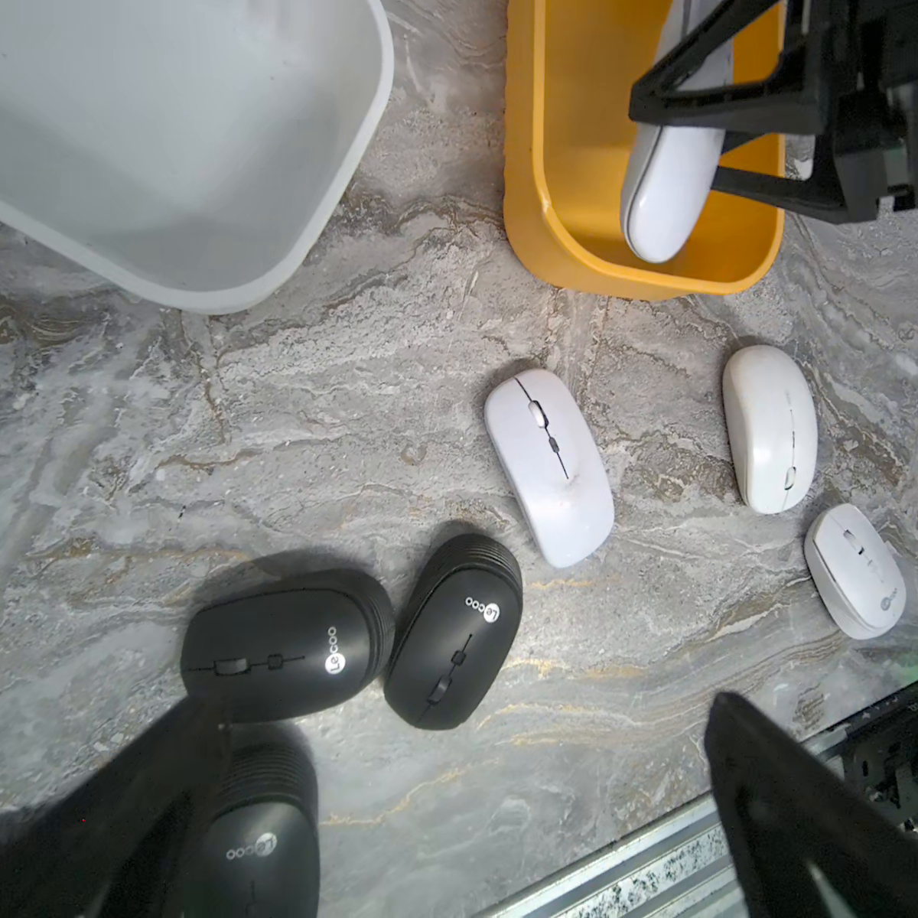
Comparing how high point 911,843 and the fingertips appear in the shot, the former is lower.
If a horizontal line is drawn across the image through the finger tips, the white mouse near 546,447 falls above it.
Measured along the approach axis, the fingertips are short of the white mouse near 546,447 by 193 mm.
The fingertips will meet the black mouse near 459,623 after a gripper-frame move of 5 mm to the left, 108 mm down and 132 mm forward.
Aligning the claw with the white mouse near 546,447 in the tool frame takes 43 mm to the right and 45 mm down.
